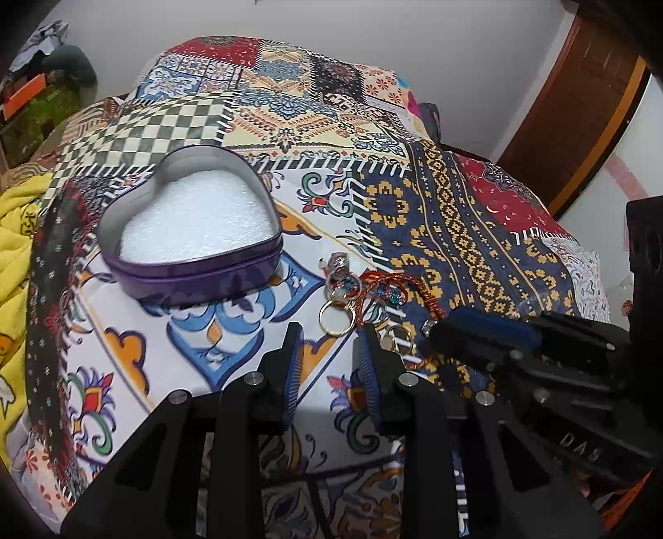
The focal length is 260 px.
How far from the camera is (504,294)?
173 millimetres

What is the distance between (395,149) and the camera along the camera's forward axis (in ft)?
0.709

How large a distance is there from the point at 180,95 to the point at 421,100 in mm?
1519

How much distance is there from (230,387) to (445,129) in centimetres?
200.9

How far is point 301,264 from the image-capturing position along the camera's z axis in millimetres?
149

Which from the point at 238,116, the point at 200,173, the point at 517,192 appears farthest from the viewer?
the point at 517,192

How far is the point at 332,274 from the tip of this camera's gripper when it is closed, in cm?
3.6

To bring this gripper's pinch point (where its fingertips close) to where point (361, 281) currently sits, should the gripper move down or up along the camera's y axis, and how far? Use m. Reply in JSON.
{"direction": "up", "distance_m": 0.026}

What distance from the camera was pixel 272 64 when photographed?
0.466 meters

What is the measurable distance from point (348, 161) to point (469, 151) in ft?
6.891

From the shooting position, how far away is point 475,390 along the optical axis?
0.420 feet

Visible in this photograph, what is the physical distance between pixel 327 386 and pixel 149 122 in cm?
25.5

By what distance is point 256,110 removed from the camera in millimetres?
201

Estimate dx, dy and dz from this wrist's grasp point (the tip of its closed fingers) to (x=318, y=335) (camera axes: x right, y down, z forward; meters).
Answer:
(-0.007, 0.000, -0.004)

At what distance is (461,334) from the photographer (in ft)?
0.374

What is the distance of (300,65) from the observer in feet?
1.601

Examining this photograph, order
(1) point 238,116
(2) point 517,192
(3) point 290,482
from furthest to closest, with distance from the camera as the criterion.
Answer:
1. (2) point 517,192
2. (1) point 238,116
3. (3) point 290,482

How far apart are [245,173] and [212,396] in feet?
0.396

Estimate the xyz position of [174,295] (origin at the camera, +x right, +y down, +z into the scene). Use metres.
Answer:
(-0.076, 0.013, 0.104)

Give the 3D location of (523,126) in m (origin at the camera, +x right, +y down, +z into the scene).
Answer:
(1.516, -1.122, 1.365)

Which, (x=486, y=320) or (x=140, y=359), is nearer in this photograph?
(x=140, y=359)

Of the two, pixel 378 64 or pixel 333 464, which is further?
pixel 378 64

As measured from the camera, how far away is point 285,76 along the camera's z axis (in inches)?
18.10

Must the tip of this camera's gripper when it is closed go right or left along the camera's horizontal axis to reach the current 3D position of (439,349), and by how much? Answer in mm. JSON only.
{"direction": "right", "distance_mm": 60}

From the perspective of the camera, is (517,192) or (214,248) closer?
(214,248)

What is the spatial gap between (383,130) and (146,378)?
305mm

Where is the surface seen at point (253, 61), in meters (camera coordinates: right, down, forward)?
(-0.193, -0.503, 0.450)
